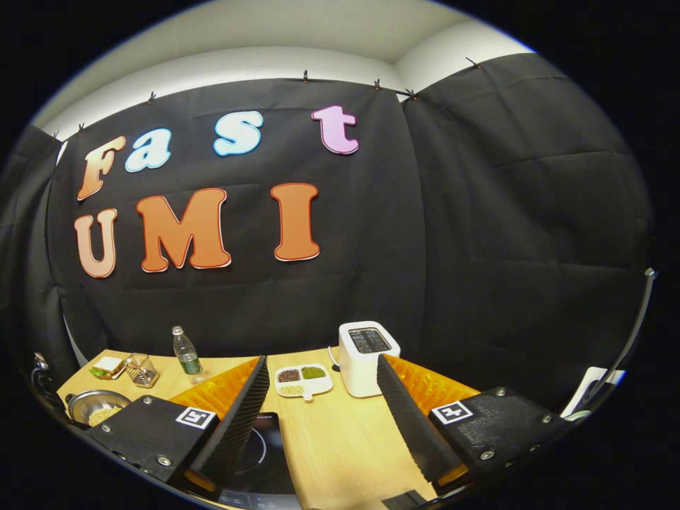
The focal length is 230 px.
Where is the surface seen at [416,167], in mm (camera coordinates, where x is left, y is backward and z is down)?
(-351, -901, -441)

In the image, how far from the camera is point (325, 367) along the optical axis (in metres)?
0.58

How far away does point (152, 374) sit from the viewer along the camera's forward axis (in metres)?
0.41

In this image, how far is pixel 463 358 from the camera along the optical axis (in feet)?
2.27

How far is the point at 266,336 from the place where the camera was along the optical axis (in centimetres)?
72.3

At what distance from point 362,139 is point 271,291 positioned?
0.76 meters

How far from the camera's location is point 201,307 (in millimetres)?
649

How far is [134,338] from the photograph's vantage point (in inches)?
21.37

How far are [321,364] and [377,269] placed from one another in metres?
0.44

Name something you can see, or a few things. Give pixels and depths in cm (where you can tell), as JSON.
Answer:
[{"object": "cooktop", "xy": [263, 453]}, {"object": "white toaster", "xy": [366, 358], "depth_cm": 40.6}, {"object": "pot", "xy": [97, 407]}]

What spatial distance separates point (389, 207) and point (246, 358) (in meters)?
0.81

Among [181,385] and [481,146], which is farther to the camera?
[481,146]

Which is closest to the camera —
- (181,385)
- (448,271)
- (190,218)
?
(181,385)

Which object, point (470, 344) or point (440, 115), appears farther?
point (440, 115)

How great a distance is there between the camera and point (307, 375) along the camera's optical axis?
52.9cm

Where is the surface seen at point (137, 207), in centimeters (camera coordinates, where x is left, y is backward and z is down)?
(70.6, -54.0, -20.0)

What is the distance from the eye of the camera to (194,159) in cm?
60.9

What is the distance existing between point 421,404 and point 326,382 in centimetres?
51.3
